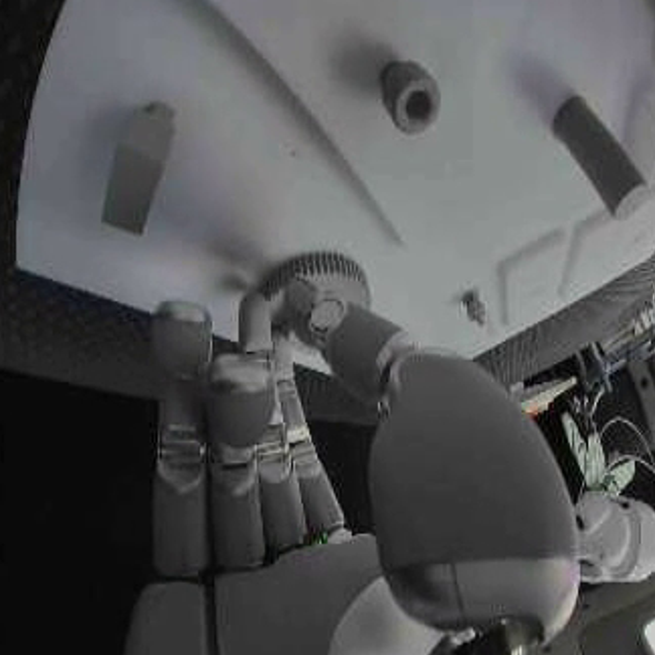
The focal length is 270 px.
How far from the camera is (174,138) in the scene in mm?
73

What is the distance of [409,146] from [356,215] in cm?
3.8

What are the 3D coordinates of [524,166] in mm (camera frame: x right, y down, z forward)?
(81, -59, 92)

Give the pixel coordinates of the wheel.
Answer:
[314, 277]

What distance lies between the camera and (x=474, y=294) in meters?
0.182

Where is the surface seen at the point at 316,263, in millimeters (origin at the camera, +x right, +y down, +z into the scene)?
(-5, -24, 129)

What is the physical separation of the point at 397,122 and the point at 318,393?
0.247 metres

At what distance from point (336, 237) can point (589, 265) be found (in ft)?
0.789

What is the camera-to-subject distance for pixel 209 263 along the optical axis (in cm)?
11.7

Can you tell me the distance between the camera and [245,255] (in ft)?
0.394

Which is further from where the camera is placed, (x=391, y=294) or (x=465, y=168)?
(x=391, y=294)

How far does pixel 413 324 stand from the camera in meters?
0.204

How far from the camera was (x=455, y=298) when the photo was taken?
0.188 metres

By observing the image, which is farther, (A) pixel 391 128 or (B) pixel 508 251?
(B) pixel 508 251

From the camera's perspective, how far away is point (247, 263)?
12.3 cm

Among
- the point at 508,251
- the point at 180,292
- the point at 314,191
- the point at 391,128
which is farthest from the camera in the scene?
the point at 508,251

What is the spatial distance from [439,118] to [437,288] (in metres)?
0.110

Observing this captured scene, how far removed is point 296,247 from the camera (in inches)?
4.84
